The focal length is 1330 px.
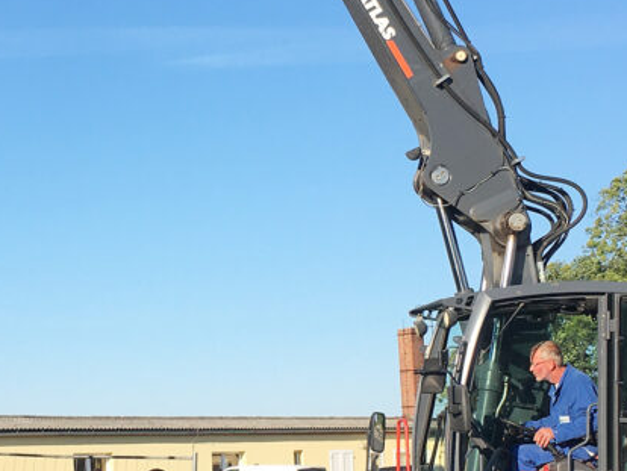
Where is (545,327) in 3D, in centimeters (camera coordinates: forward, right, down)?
(873, 152, 61)

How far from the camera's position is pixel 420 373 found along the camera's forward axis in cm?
844

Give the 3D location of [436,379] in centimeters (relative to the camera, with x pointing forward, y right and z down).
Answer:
(835, 77, 90)

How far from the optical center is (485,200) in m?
9.40

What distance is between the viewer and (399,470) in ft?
31.1

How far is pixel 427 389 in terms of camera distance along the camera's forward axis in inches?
333

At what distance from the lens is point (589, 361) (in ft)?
28.1

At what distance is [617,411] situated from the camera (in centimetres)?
822

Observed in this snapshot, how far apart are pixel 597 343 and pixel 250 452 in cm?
4237

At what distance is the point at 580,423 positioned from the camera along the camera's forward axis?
825cm

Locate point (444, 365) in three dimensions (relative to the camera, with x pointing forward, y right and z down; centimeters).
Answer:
(877, 86, 86)

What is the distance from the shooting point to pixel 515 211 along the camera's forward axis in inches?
368

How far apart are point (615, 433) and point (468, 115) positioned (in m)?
2.59

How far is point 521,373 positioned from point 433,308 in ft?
2.88

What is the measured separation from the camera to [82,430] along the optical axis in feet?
144
